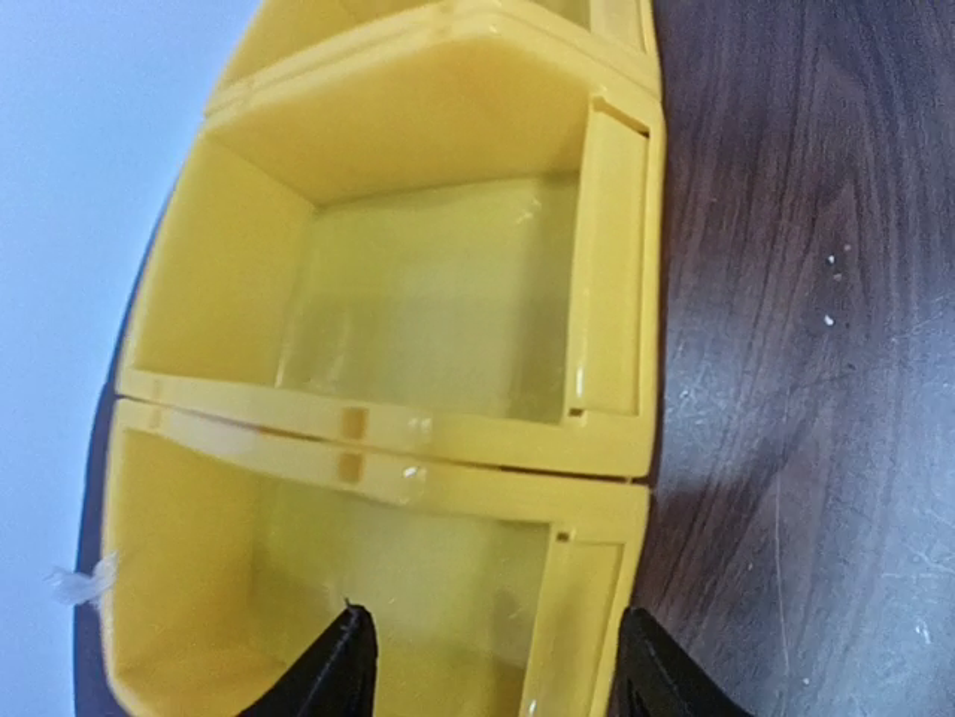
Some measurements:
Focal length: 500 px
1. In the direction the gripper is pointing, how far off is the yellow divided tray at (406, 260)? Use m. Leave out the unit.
0.143
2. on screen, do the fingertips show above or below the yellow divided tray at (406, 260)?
below
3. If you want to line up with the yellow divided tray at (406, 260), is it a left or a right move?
left
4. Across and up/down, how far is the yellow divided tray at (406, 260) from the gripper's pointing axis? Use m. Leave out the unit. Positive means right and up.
[-0.037, 0.045]
